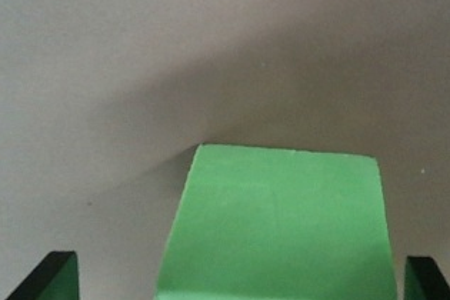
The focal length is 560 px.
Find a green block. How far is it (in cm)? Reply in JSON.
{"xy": [277, 290], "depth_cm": 12.3}
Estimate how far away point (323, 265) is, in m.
0.13
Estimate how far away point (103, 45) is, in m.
0.16
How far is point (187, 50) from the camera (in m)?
0.16
